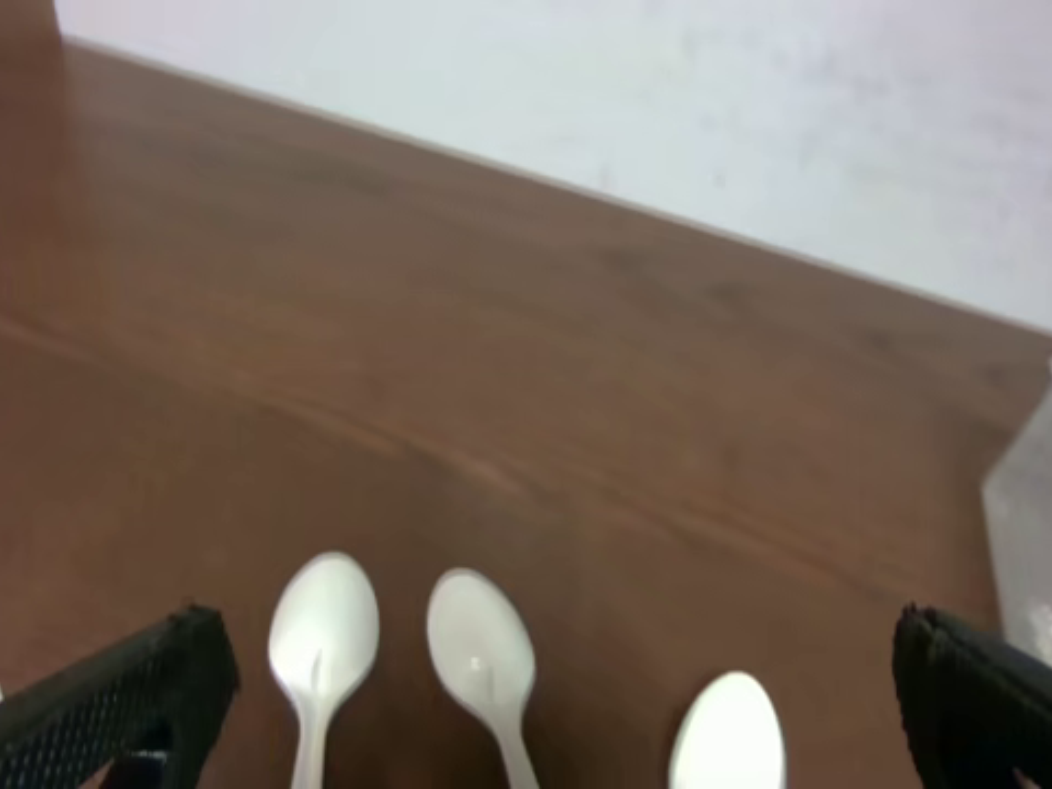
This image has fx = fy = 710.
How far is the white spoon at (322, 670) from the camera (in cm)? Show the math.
Physical size ≈ 3.1 cm
Opposite edges: (272, 670), (367, 670)
Apparent size = 367 − 272 = 95 px
Depth = focal length × physical size ÷ apparent size = 710 × 3.1 ÷ 95 = 23.2 cm
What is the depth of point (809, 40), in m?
0.49
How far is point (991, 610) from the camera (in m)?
0.34
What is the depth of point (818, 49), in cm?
49.5
